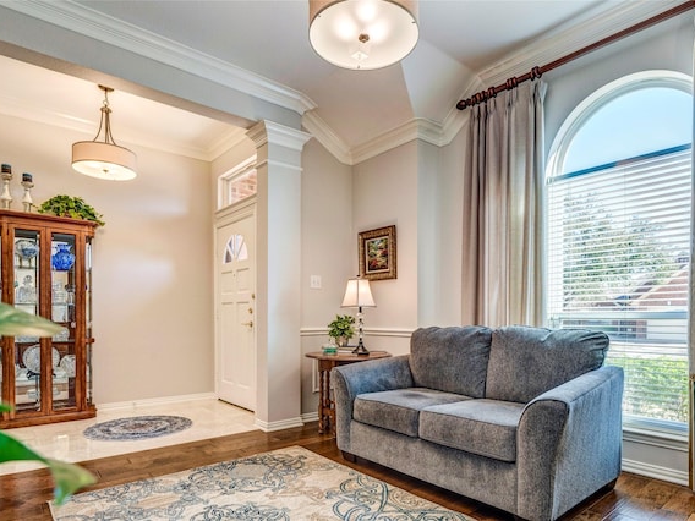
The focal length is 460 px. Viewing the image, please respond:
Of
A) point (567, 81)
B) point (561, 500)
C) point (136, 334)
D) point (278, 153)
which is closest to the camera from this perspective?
point (561, 500)

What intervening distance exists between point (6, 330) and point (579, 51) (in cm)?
348

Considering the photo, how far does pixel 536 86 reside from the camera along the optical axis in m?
3.26

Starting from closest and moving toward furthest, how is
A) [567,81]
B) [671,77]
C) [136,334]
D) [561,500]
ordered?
1. [561,500]
2. [671,77]
3. [567,81]
4. [136,334]

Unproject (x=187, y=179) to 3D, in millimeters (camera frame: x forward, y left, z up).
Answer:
(5316, 1827, 933)

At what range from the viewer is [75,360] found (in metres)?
4.33

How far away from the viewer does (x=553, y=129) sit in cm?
324

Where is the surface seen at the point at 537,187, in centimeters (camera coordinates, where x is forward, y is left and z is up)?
(316, -132, 51)

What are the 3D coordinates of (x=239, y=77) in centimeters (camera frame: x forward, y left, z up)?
(370, 86, 146)

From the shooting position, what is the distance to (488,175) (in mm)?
3480

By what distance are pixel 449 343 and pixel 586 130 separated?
5.75ft

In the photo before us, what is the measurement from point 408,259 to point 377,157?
109 centimetres

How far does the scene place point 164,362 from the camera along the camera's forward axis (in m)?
5.00

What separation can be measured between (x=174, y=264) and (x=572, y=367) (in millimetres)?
4151

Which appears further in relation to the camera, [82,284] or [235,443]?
[82,284]

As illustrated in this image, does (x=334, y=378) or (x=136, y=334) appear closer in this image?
(x=334, y=378)

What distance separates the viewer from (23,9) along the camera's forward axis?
2750 millimetres

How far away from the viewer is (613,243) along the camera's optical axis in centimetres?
293

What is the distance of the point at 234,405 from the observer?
4835 millimetres

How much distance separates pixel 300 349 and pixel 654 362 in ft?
8.72

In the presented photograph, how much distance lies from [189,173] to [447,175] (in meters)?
3.01

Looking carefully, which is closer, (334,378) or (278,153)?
(334,378)

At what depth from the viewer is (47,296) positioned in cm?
422
